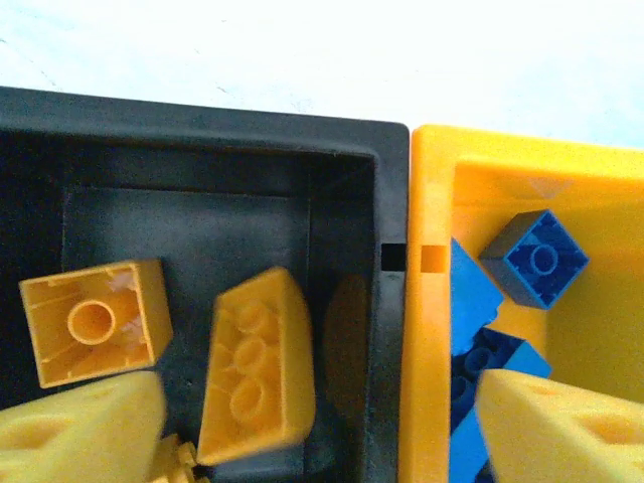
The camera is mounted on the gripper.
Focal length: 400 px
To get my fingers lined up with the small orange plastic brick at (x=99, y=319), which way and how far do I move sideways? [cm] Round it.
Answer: Left by 7 cm.
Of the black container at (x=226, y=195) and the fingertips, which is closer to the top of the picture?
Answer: The black container at (x=226, y=195).
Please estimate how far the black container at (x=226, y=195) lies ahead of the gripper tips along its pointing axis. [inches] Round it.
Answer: About 4 in.
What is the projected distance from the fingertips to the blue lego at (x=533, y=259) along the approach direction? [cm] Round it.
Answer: About 8 cm.
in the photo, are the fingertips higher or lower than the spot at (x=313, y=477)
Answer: Higher.
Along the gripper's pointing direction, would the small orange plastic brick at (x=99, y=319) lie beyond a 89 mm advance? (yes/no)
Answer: No.
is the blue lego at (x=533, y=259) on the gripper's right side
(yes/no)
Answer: Yes.
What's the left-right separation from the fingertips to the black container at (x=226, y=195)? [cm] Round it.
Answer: Left by 4 cm.
